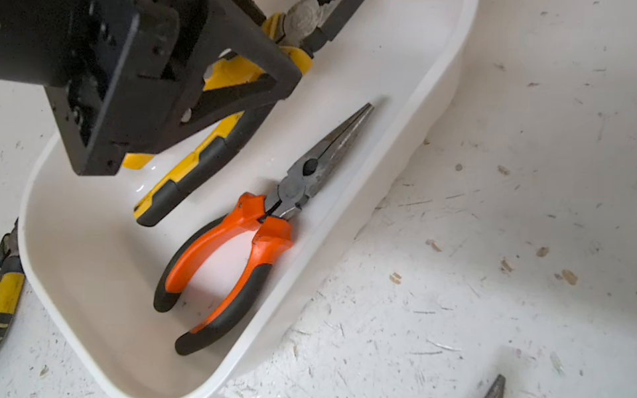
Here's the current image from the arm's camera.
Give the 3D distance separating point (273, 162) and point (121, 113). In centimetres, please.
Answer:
11.9 centimetres
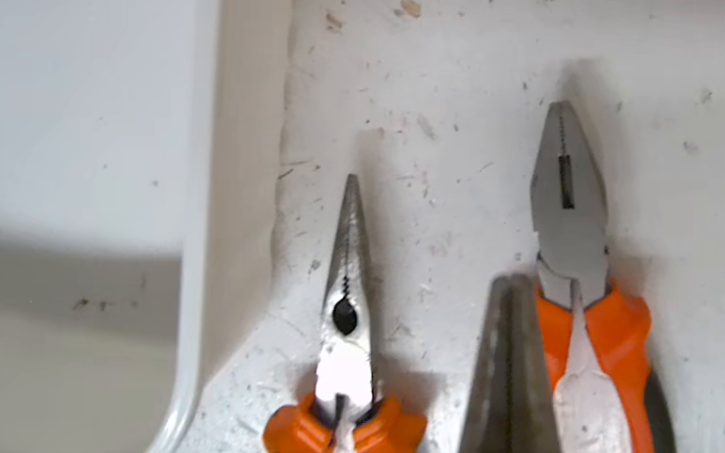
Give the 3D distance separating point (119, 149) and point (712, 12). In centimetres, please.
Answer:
20.1 centimetres
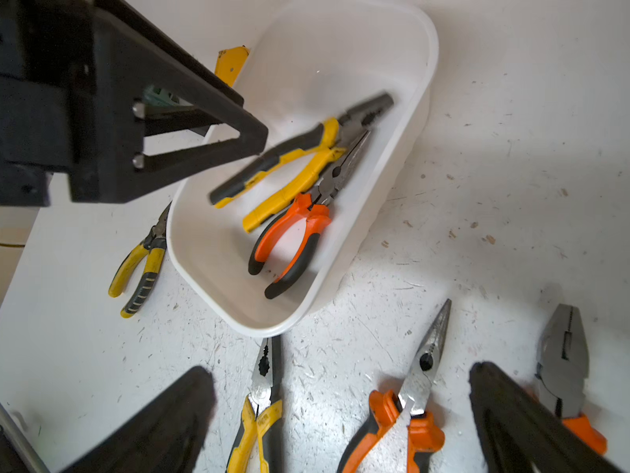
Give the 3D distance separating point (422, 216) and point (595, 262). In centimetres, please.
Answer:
11.0 centimetres
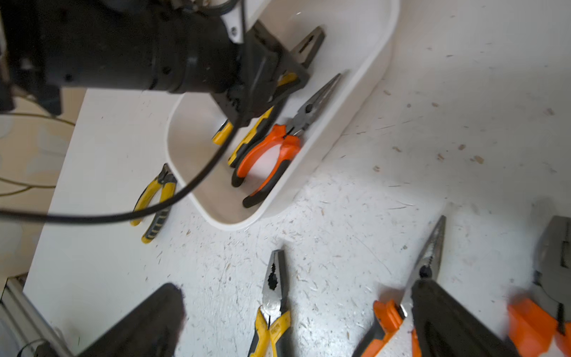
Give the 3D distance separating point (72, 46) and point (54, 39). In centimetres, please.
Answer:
0.6 centimetres
